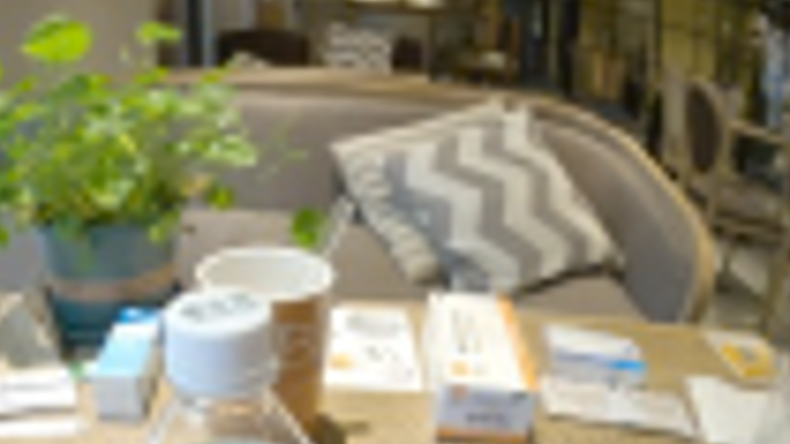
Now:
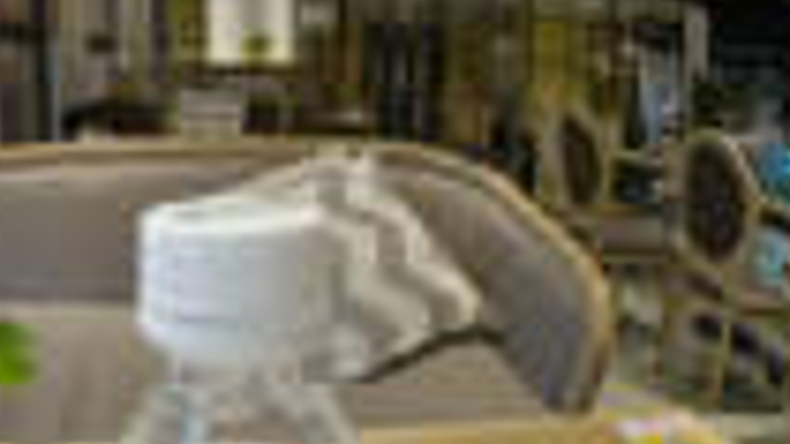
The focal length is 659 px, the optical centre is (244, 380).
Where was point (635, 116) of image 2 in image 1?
[760, 89]
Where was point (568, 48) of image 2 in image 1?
[696, 16]
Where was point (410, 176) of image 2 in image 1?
[556, 130]
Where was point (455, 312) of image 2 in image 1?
[588, 249]
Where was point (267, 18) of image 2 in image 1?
out of view
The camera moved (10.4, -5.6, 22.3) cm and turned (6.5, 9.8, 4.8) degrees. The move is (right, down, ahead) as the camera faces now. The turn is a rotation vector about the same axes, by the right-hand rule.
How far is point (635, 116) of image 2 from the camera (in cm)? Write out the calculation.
Match in image 1: (760, 89)
Lens distortion: too large to triangulate
Estimated depth: about 526.9 cm
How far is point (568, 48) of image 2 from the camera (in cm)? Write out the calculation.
Match in image 1: (696, 16)
Lens distortion: too large to triangulate
Estimated depth: about 509.1 cm
